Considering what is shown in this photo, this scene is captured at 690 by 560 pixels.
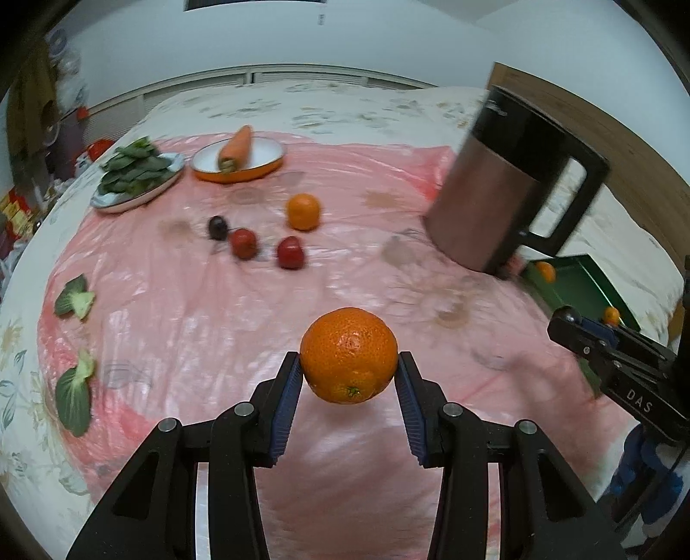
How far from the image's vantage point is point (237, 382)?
183 millimetres

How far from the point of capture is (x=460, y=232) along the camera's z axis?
1.039 ft

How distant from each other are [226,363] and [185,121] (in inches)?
29.35

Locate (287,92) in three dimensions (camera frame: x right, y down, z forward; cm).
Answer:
(-23.7, -80.6, 83.3)

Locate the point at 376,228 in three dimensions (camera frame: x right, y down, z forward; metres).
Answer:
(0.038, -0.078, 0.325)

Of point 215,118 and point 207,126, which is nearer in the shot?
point 207,126

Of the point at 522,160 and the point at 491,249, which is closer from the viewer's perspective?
the point at 522,160

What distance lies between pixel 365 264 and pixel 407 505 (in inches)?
9.04

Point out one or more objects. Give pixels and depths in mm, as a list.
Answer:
- dark plum [217,227]: 265 mm
- carrot [237,155]: 340 mm

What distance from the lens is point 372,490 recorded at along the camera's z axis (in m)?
0.140

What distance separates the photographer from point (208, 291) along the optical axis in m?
0.227

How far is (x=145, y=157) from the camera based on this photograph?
27.5cm

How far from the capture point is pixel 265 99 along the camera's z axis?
28.72 inches

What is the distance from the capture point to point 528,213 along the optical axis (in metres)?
0.257

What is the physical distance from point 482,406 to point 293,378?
173mm

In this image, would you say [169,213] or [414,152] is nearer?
[169,213]

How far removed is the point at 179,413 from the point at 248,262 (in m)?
0.165

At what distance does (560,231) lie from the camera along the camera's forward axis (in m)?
0.217
